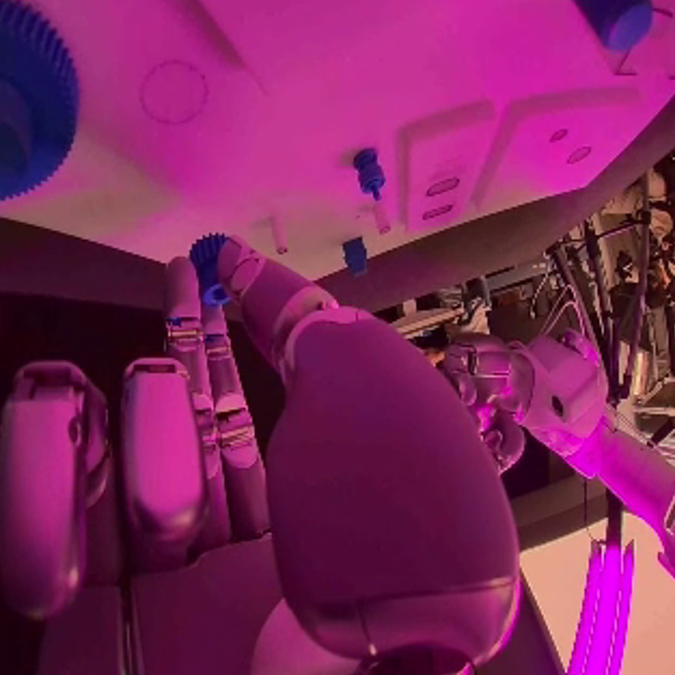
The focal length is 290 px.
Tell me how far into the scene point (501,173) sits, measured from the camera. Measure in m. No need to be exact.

about 0.19 meters

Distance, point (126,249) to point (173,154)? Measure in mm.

about 72 millimeters

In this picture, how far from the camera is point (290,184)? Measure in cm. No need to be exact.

about 15 centimeters

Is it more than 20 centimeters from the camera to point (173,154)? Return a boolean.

false

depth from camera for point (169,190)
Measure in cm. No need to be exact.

about 12 centimeters

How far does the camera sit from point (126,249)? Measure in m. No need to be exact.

about 0.14 meters

